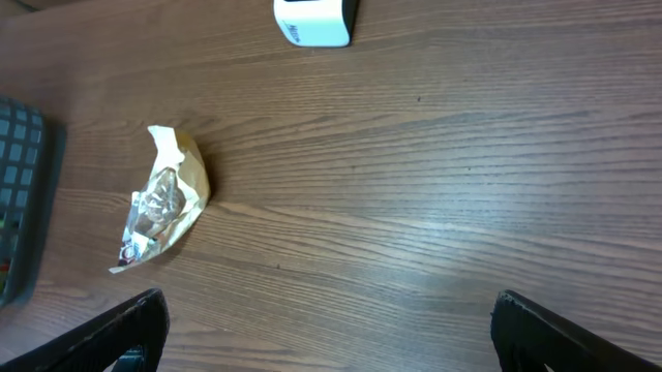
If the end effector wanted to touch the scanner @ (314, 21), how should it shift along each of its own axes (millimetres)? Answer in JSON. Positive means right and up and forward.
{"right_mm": -18, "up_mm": 83, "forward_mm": 369}

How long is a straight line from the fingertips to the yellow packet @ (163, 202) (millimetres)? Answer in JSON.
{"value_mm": 397}

